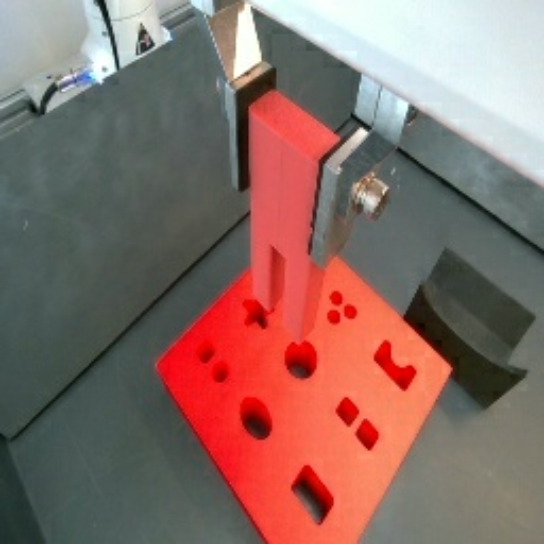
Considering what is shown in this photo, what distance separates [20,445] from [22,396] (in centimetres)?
4.5

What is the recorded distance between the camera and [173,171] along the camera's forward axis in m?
0.412

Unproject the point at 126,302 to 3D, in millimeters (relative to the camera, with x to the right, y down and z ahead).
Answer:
(-177, 27, 422)

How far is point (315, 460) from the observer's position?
0.315 m

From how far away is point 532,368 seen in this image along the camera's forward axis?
1.347 feet

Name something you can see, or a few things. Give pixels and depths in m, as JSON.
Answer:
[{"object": "large red board", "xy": [287, 457], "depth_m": 0.316}]

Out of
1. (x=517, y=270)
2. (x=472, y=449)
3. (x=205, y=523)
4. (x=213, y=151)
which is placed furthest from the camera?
(x=517, y=270)

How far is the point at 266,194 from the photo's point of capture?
147 mm

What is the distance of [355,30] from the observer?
77mm

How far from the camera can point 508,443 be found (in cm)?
37.0

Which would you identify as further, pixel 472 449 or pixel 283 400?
pixel 472 449

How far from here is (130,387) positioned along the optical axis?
39.8 cm

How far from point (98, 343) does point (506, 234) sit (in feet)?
1.957

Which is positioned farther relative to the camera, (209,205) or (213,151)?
(209,205)

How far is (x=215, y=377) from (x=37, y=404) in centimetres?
21.0

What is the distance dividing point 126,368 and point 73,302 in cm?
8.6

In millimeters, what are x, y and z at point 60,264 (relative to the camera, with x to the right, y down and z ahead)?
(-214, -8, 344)

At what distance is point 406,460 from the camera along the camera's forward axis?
0.362 m
